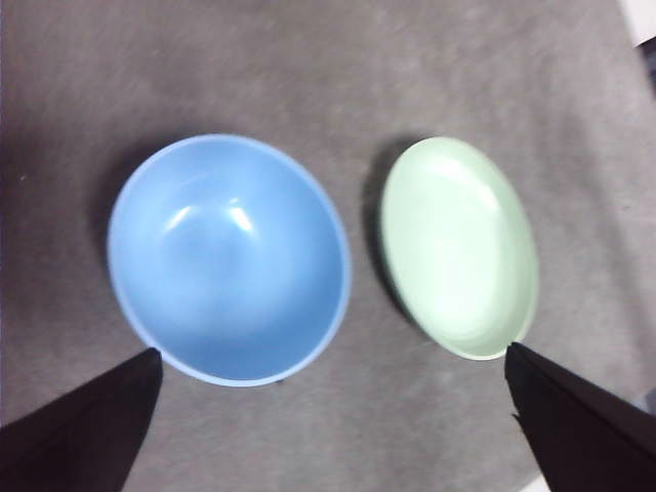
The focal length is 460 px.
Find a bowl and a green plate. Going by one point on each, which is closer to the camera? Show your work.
Bowl: pixel (229, 255), depth ≈ 30.1 cm
Green plate: pixel (458, 245), depth ≈ 43.7 cm
Depths: 30.1 < 43.7
Closer to the camera: bowl
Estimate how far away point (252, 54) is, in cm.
35.3
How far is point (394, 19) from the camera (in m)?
0.469
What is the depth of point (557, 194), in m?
0.583
